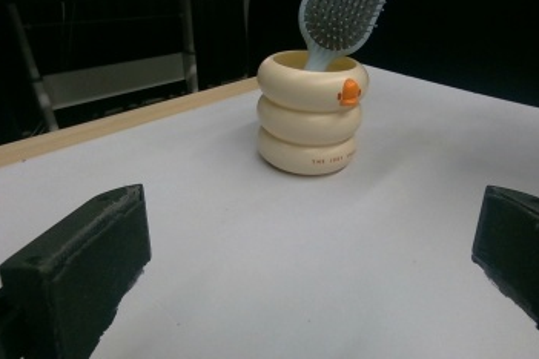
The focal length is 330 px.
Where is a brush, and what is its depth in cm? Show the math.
Pixel: (338, 13)
Endpoints: (301, 30), (370, 30)
Span in the image = 370 − 301 = 69 px
Actual span ≈ 6.5 cm
Depth = focal length × actual span ÷ span in the image = 330 × 6.5 ÷ 69 = 31.1 cm
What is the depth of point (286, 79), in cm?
27.9
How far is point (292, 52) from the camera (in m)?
0.339
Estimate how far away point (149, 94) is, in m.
1.849
